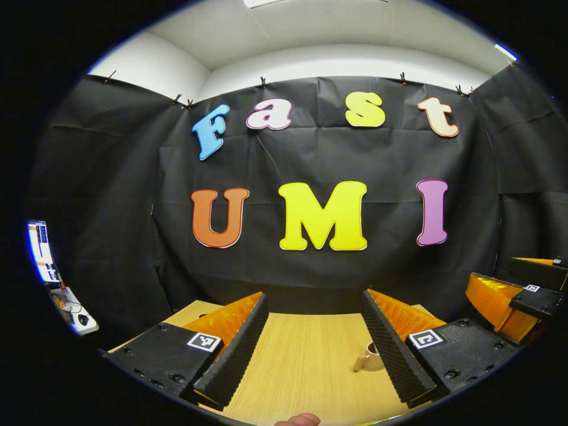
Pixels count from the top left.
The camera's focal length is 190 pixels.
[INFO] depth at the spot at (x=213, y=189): 0.669 m
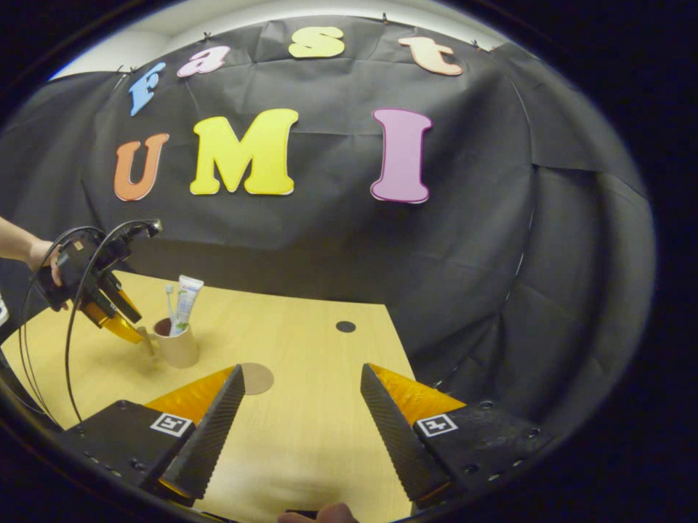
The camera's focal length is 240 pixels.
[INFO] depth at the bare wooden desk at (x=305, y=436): 0.260 m
